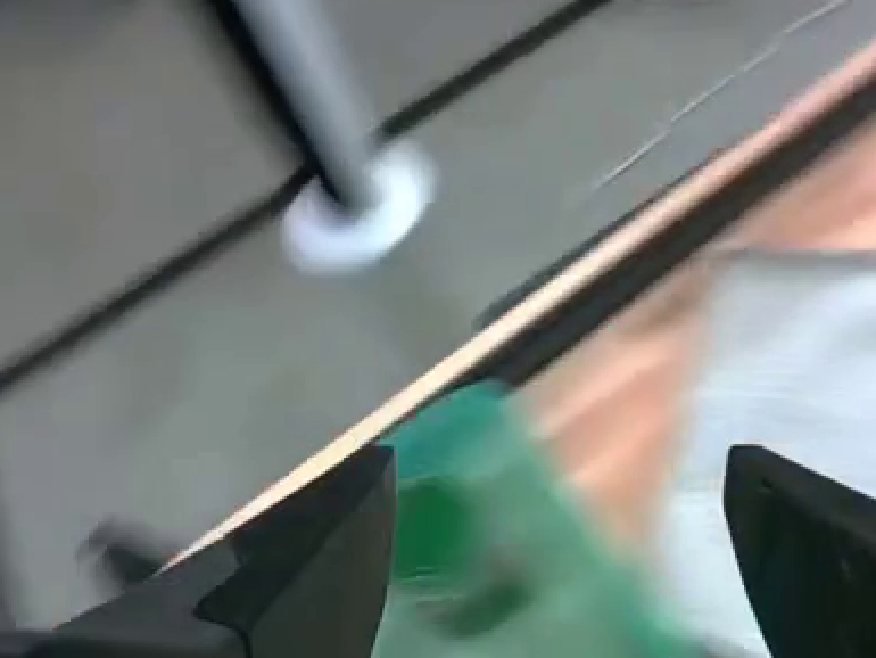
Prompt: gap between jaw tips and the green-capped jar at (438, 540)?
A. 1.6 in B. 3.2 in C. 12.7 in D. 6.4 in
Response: D

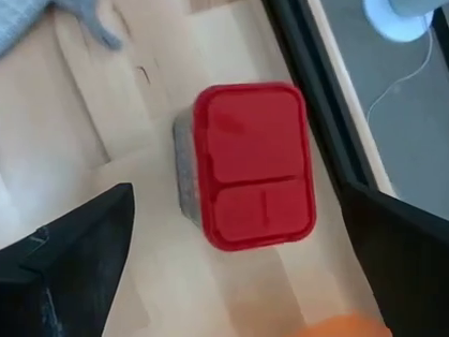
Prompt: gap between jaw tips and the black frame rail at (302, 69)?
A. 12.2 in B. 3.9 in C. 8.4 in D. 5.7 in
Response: D

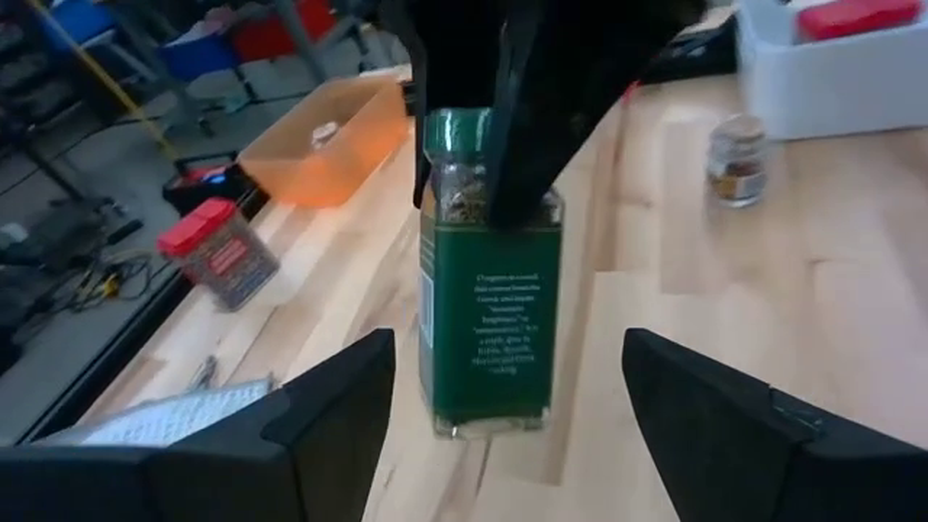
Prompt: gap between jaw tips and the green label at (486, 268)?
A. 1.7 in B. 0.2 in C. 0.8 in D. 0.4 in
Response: A

